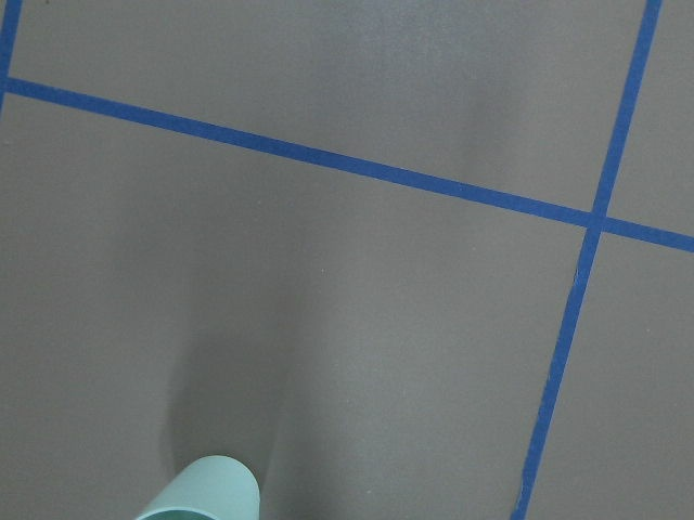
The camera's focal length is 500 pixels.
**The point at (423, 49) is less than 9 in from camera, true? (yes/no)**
No.

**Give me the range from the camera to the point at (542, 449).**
13.4 in.

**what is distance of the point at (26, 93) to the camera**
12.7 in.

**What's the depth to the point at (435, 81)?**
12.8 in.

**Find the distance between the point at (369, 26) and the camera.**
12.7 in.

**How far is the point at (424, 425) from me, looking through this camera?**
13.4 in.

